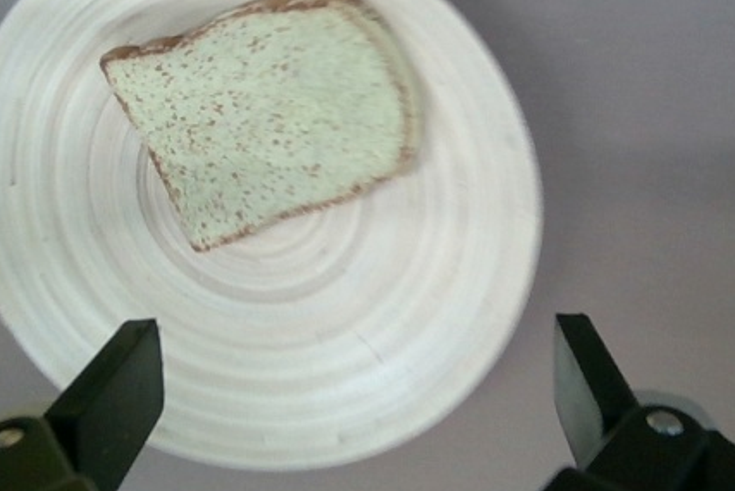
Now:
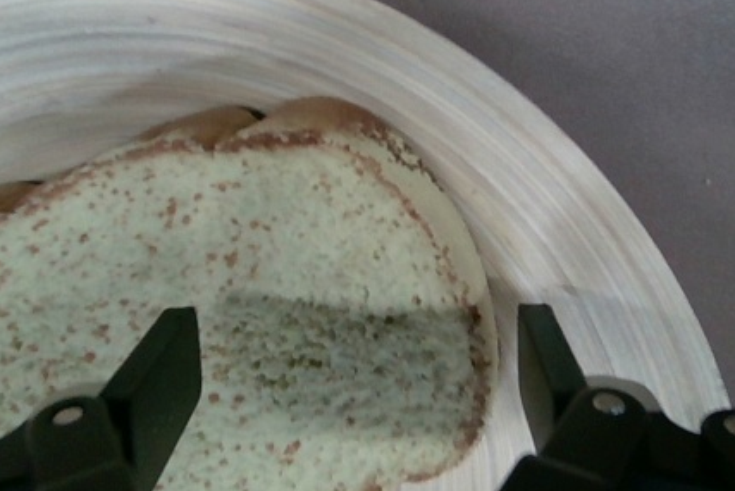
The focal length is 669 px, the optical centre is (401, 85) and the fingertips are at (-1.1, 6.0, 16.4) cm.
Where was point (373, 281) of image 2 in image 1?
[354, 75]
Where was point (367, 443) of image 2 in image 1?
[353, 162]
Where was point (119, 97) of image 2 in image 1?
out of view
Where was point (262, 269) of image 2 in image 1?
[300, 72]
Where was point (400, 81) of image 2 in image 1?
out of view
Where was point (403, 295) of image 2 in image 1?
[369, 82]
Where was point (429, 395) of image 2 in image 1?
[383, 134]
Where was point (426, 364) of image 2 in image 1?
[381, 118]
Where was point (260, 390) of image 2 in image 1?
[299, 137]
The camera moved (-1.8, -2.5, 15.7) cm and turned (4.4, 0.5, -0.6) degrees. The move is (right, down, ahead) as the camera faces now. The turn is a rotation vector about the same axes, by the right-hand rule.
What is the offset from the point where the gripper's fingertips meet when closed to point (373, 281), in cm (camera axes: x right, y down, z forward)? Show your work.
Same point in image 1: (354, 75)
Lens distortion: small
Corrected for the turn = (354, 75) rotated by (-4.4, -0.5, 0.6) degrees = (348, 126)
Disparity in y = 126 - 281 = -155 px
Pixels from centre = 126 - 85 = 41 px
Depth = (focal length * move down - pixels from centre * move ahead) / disparity = (669 * (-2.5) - 41 * 15.7) / (-155) = (-1672.5 - 643.7) / (-155) = -2316.2 / (-155) = 14.9 cm
Right of the camera = (x - centre x) * depth / focal length = (373 - 401) * 14.9 / 669 = -0.6 cm
Down from the camera = (y - centre y) * depth / focal length = (281 - 85) * 14.9 / 669 = 4.4 cm
Offset = (right, down, depth) - fingertips = (-0.6, 4.4, 14.9) - (-1.1, 6.0, 16.4) = (0.5, -1.6, -1.5) cm
Would closing now pinch that exact spot? maybe
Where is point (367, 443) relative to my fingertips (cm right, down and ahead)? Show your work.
Same point in image 1: (353, 162)
Lens distortion: small
Corrected for the turn = (353, 162) rotated by (-4.4, -0.5, 0.6) degrees = (345, 214)
Disparity in y = 214 - 443 = -229 px
Pixels from centre = 214 - 85 = 129 px
Depth = (focal length * move down - pixels from centre * move ahead) / disparity = (669 * (-2.5) - 129 * 15.7) / (-229) = (-1672.5 - 2025.3) / (-229) = -3697.8 / (-229) = 16.1 cm
Right of the camera = (x - centre x) * depth / focal length = (367 - 401) * 16.1 / 669 = -0.8 cm
Down from the camera = (y - centre y) * depth / focal length = (443 - 85) * 16.1 / 669 = 8.6 cm
Offset = (right, down, depth) - fingertips = (-0.8, 8.6, 16.1) - (-1.1, 6.0, 16.4) = (0.3, 2.6, -0.3) cm
Would closing now pinch that exact spot? no
